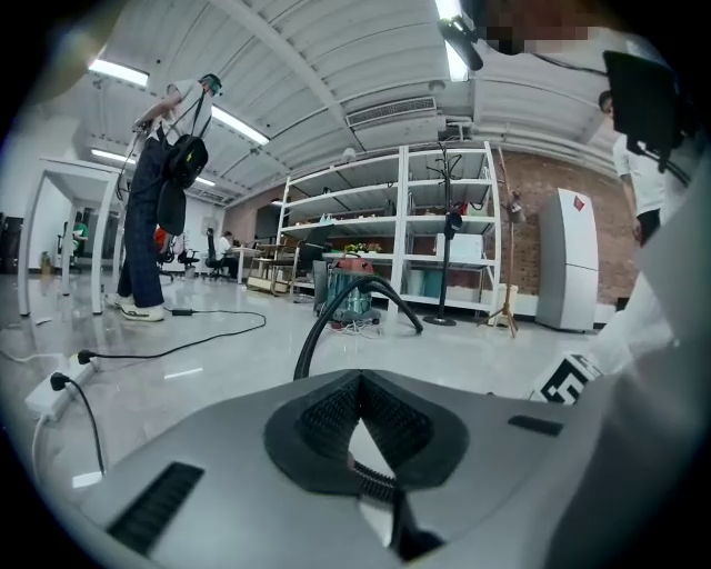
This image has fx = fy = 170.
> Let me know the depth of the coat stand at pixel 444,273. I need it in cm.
140.2 centimeters.
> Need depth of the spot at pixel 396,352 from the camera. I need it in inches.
27.2 inches.
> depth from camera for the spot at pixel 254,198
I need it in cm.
429.1 centimeters.
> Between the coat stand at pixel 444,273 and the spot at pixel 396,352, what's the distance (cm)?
101.5 centimeters.
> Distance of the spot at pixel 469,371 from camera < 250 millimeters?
Nope.
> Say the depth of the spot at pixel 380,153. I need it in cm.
248.7 centimeters.
